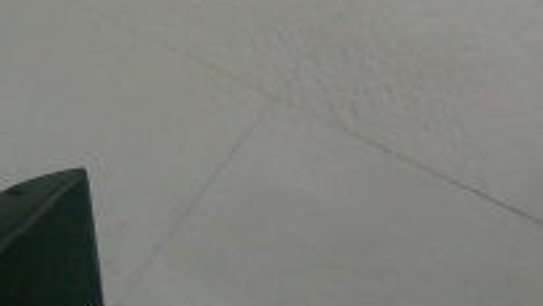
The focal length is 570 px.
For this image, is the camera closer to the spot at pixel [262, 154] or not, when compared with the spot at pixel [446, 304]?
No
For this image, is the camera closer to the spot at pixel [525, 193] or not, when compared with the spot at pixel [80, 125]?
Yes
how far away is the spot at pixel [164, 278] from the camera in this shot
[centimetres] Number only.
19.3
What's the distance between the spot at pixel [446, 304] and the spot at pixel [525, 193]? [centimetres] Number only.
4.7
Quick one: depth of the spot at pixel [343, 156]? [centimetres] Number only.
20.3
